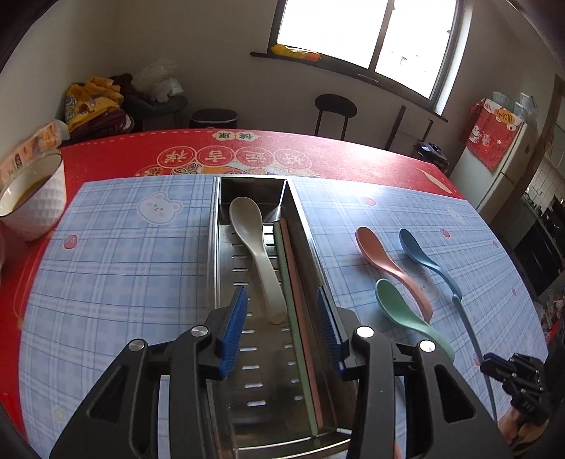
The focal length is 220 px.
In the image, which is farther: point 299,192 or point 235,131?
point 235,131

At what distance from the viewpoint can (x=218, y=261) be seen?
21.1 centimetres

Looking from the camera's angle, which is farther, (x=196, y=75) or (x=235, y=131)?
(x=196, y=75)

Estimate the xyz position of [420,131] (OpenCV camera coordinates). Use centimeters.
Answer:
(107.2, -79.4, 128.6)

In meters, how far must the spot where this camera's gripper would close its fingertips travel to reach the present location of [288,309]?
0.07

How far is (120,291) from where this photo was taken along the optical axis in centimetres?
16.5

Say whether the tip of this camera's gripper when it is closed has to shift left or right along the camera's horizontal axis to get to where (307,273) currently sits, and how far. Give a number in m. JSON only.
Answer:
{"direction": "right", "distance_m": 0.025}

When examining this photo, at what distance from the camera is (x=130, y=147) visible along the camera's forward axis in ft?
1.14

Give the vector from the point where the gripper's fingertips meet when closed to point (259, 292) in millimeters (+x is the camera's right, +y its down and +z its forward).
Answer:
(-20, 19, 68)

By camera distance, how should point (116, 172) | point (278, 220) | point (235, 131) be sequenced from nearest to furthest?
point (278, 220), point (116, 172), point (235, 131)

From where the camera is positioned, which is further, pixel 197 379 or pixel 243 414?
pixel 243 414

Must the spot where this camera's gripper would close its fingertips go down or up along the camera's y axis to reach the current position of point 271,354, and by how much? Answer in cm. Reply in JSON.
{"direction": "down", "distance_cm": 6.4}

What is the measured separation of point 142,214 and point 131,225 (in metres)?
0.02

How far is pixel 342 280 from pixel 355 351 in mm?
162

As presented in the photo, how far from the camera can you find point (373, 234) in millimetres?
259

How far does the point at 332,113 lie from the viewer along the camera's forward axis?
1.10 meters

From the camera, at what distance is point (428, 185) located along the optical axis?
0.48 m

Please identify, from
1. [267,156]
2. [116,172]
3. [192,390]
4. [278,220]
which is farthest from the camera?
[267,156]

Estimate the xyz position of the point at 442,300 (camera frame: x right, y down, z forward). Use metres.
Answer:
(0.222, 0.090, 0.227)

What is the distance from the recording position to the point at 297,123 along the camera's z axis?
1.14 meters

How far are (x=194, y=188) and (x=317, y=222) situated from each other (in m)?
0.18

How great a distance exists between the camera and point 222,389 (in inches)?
5.20

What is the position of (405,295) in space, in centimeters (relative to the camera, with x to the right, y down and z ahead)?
(15.0, 7.3, 22.5)

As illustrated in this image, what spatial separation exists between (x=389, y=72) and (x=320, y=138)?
124.2cm

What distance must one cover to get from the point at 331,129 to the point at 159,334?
131.3cm

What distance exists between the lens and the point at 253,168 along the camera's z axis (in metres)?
0.35

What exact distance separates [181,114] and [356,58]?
3.666ft
